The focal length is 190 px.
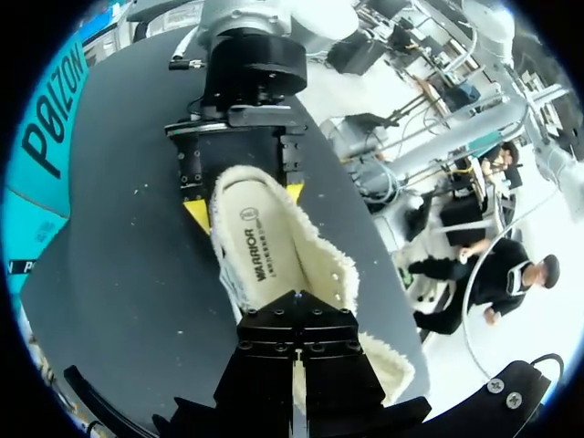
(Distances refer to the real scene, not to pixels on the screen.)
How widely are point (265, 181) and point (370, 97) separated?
86.38 inches

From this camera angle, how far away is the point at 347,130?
0.90 meters

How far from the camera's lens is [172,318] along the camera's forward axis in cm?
15.2

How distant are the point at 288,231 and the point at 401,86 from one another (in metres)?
3.53

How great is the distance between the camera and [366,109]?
61.62 inches

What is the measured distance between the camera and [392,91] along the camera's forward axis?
2000mm

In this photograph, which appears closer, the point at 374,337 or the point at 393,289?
the point at 374,337

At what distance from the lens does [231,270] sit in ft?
0.46

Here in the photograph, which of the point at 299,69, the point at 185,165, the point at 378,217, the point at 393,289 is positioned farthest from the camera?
the point at 378,217

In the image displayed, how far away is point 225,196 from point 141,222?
104mm

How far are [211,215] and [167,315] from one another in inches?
4.72

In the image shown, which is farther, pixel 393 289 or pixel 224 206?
pixel 393 289

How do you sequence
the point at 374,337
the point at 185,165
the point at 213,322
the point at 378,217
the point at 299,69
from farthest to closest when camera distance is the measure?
the point at 378,217 → the point at 374,337 → the point at 213,322 → the point at 185,165 → the point at 299,69

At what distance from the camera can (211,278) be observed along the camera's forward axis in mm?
177

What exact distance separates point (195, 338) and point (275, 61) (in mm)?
250

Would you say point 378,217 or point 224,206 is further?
point 378,217

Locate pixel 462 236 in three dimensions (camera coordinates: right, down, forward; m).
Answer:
(1.800, 0.118, 1.592)

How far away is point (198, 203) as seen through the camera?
14.5 centimetres

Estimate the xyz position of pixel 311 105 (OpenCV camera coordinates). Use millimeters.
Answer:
(84, -927, 1271)

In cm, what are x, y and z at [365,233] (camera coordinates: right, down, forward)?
(9.2, 1.0, 26.5)

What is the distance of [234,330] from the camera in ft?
0.57

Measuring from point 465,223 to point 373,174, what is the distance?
55.63 inches

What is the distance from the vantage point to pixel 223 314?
17.5 centimetres
